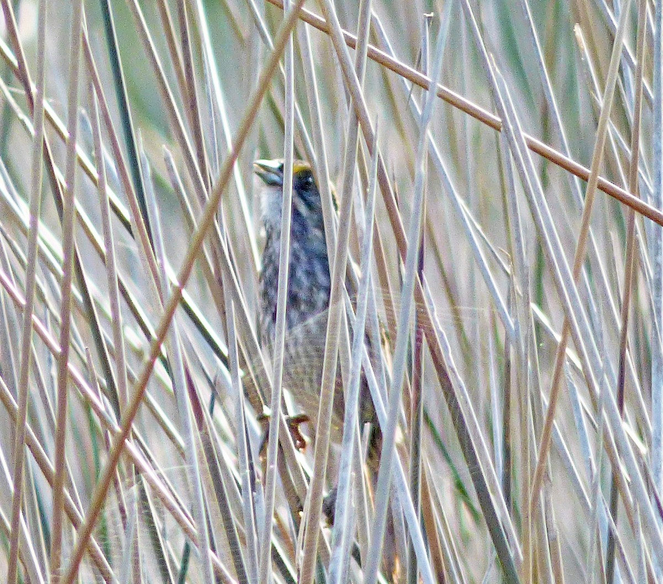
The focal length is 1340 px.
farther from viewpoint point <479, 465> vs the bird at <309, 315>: bird at <309, 315>
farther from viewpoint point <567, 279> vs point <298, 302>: point <298, 302>
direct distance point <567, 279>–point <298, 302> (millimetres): 147
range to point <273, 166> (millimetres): 419
